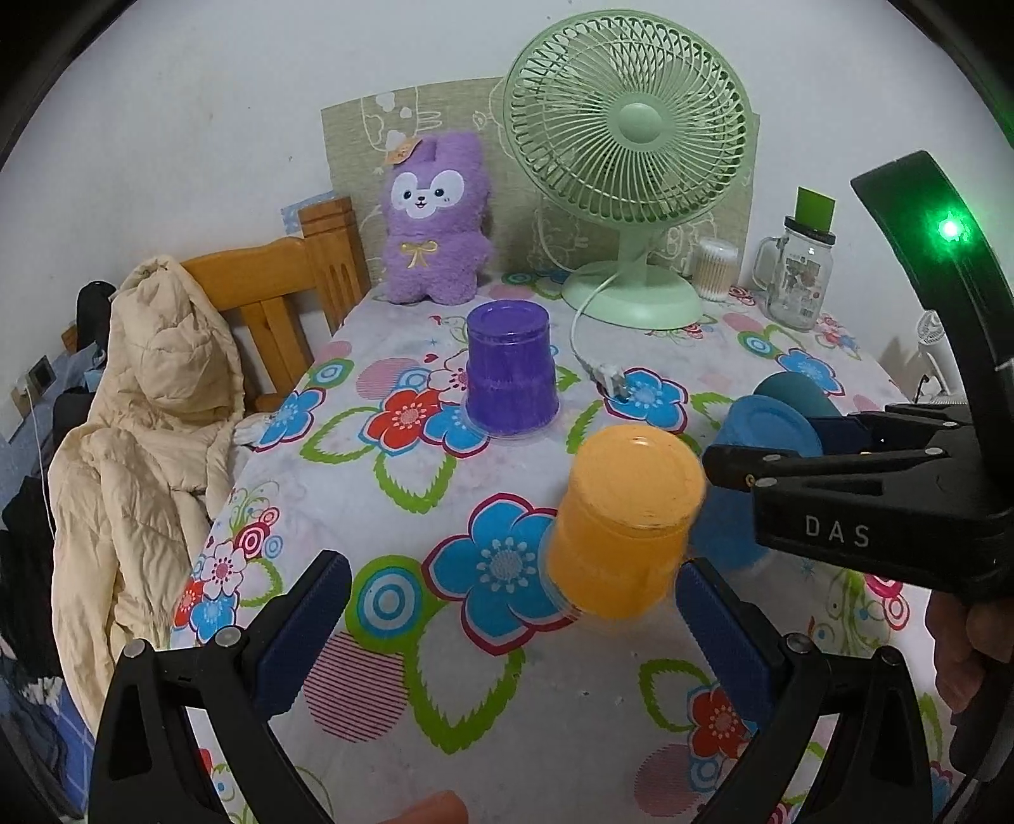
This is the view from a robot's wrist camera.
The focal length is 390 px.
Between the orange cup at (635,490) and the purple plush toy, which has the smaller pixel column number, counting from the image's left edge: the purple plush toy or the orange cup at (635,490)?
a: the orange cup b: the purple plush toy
b
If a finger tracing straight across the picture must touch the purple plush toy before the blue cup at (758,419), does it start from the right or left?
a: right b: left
b
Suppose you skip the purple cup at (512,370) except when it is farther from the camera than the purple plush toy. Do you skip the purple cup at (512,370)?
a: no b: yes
b
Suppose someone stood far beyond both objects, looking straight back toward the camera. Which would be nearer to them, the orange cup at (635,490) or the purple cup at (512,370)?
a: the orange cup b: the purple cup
b
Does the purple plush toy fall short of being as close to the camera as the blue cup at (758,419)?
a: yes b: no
a
